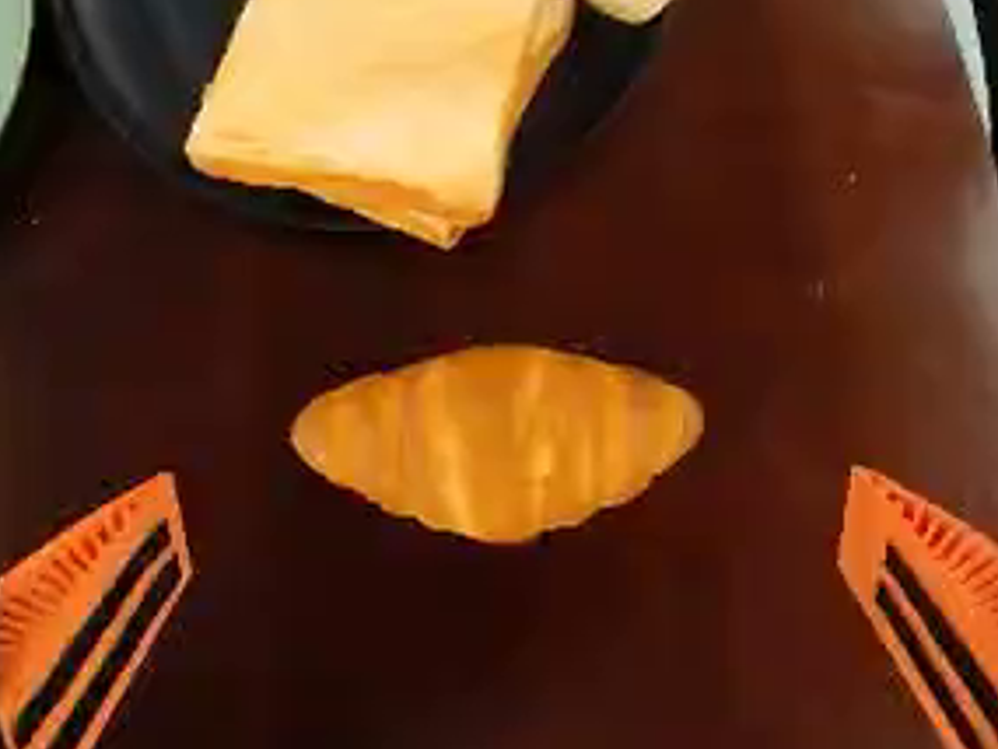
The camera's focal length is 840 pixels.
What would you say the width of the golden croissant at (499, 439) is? 6.5 centimeters.
